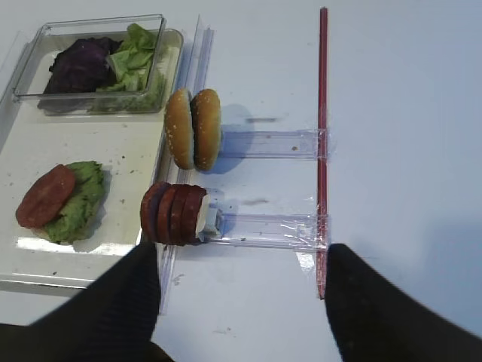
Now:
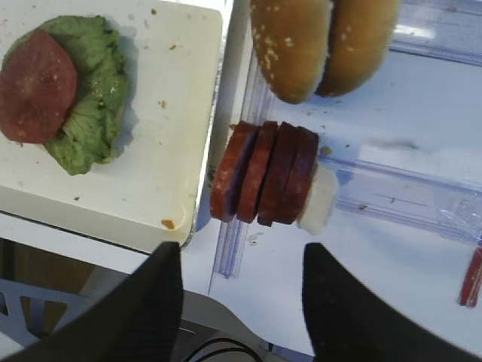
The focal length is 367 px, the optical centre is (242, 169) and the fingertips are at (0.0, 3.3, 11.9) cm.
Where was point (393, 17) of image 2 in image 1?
[218, 117]
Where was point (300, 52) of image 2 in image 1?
[179, 130]
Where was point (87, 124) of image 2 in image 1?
[75, 207]
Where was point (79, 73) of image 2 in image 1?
[76, 182]
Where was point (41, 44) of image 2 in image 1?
[59, 170]
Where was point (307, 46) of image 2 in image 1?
[182, 127]
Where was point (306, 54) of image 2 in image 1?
[182, 131]
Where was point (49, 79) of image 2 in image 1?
[58, 185]
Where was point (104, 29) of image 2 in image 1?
[94, 164]
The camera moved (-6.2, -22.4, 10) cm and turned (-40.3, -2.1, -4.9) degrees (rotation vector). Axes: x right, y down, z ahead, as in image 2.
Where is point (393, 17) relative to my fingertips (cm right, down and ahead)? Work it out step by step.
Same point in image 1: (218, 117)
Lens distortion: small
Without the rotation = (218, 117) rotated by (40.3, 2.1, 4.9) degrees = (246, -246)
Disparity in y = -246 - 17 = -263 px
Pixels from centre = -246 - 169 = -415 px
Depth = (focal length * move down - pixels from centre * move ahead) / disparity = (367 * (-22.4) - (-415) * 10) / (-263) = (-8220.8 - (-4150)) / (-263) = -4070.8 / (-263) = 15.5 cm
Right of the camera = (x - centre x) * depth / focal length = (393 - 242) * 15.5 / 367 = 6.4 cm
Down from the camera = (y - centre y) * depth / focal length = (17 - 169) * 15.5 / 367 = -6.4 cm
Offset = (right, down, depth) - fingertips = (6.4, -6.4, 15.5) - (0.0, 3.3, 11.9) = (6.4, -9.7, 3.6) cm
Between the fingers? no
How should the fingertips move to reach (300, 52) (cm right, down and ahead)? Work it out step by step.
Same point in image 1: (179, 130)
Lens distortion: small
Without the rotation = (179, 130) rotated by (40.3, 2.1, 4.9) degrees = (188, -223)
Disparity in y = -223 - 52 = -275 px
Pixels from centre = -223 - 169 = -392 px
Depth = (focal length * move down - pixels from centre * move ahead) / disparity = (367 * (-22.4) - (-392) * 10) / (-275) = (-8220.8 - (-3920)) / (-275) = -4300.8 / (-275) = 15.6 cm
Right of the camera = (x - centre x) * depth / focal length = (300 - 242) * 15.6 / 367 = 2.5 cm
Down from the camera = (y - centre y) * depth / focal length = (52 - 169) * 15.6 / 367 = -5.0 cm
Offset = (right, down, depth) - fingertips = (2.5, -5.0, 15.6) - (0.0, 3.3, 11.9) = (2.5, -8.3, 3.7) cm
Between the fingers? no
